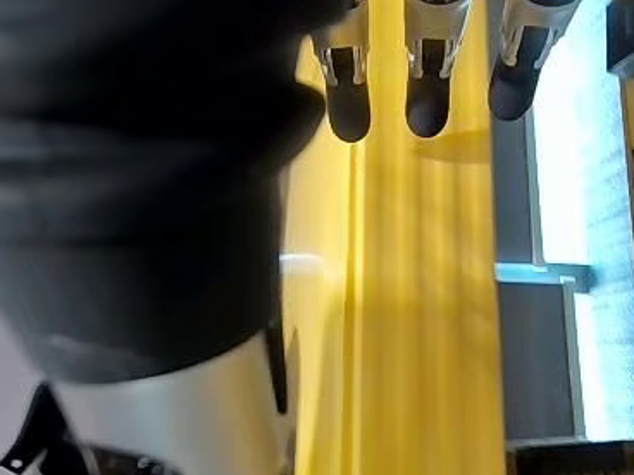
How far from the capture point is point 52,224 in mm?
68

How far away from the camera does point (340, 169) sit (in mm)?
183

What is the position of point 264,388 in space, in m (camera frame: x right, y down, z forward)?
(-0.010, 0.028, 0.101)

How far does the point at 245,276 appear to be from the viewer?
0.276ft

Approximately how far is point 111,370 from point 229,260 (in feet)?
0.089

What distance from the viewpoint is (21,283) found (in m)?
0.075

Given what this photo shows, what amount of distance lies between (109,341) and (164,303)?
0.011 m

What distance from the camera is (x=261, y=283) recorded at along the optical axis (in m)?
0.088

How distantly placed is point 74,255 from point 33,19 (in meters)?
0.030

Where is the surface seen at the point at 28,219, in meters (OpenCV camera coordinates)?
(-0.034, -0.002, 0.068)

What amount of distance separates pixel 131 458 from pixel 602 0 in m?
0.752

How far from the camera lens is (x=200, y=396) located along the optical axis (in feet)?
0.314

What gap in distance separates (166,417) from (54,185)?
0.159ft

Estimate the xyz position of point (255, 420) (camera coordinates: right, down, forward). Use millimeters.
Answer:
(-11, 35, 104)

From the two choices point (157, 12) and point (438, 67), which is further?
point (438, 67)

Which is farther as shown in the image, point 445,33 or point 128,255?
point 445,33

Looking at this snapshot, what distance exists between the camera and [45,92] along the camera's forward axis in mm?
58

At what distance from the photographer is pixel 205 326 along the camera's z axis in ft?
0.285

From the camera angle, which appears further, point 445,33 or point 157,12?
point 445,33

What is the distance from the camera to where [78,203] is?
0.219 ft

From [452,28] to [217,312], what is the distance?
0.091 meters
